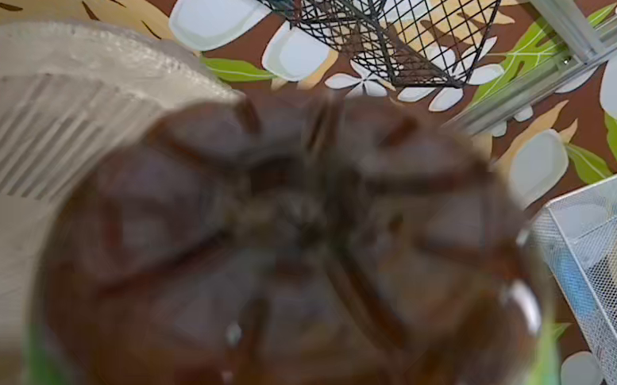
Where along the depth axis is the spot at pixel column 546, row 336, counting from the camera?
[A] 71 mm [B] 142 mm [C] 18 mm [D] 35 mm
A

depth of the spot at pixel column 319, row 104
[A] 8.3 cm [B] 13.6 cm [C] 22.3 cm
A

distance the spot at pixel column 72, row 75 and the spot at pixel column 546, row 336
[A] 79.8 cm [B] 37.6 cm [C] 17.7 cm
C

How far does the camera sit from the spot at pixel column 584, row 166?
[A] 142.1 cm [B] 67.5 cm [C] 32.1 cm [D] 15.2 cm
B

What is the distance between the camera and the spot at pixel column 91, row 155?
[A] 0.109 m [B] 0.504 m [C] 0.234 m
C

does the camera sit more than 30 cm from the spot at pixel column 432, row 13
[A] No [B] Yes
B

